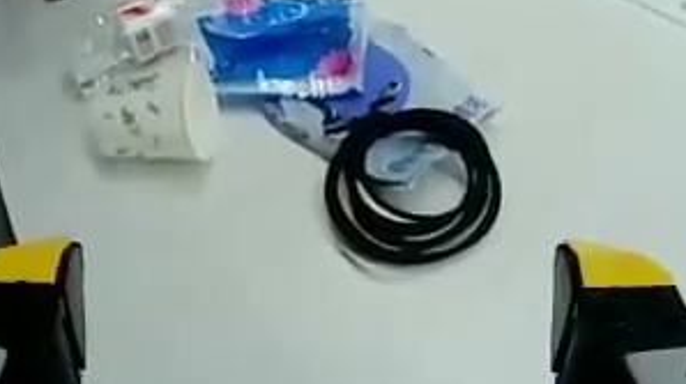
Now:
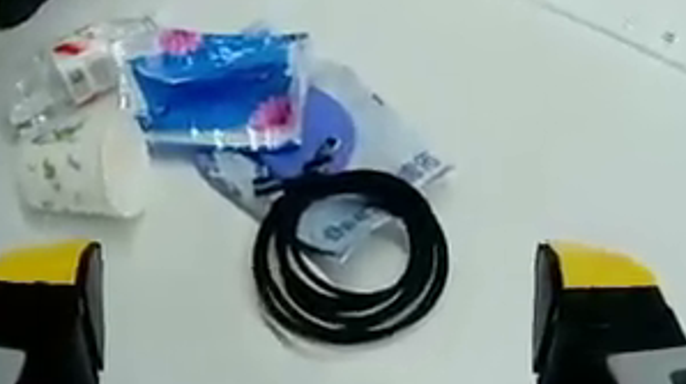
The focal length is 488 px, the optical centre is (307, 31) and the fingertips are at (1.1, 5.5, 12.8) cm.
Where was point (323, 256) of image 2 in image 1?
[389, 186]
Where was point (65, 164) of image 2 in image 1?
[145, 110]
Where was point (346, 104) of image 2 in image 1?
[400, 57]
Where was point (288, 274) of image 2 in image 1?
[358, 204]
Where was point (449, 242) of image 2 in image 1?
[500, 175]
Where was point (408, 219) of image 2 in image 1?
[464, 152]
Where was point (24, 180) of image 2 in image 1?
[98, 129]
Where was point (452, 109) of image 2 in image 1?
[496, 62]
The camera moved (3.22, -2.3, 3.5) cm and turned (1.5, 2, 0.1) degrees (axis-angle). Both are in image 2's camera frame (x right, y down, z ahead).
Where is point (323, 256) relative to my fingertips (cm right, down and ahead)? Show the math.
Same point in image 1: (389, 186)
Lens distortion: too large to triangulate
Estimated depth ≈ 25.6 cm
Right of the camera ≈ 0.9 cm
Down from the camera ≈ 12.8 cm
From the fingertips = (right, down, depth) - fingertips = (0.9, 12.8, 25.6) - (1.1, 5.5, 12.8) = (-0.2, 7.3, 12.8) cm
Between the fingers? no
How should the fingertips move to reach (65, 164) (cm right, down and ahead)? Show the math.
Same point in image 1: (145, 110)
Lens distortion: too large to triangulate
Estimated depth ≈ 27.2 cm
Right of the camera ≈ -15.3 cm
Down from the camera ≈ 8.4 cm
From the fingertips = (right, down, depth) - fingertips = (-15.3, 8.4, 27.2) - (1.1, 5.5, 12.8) = (-16.4, 2.9, 14.4) cm
Between the fingers? no
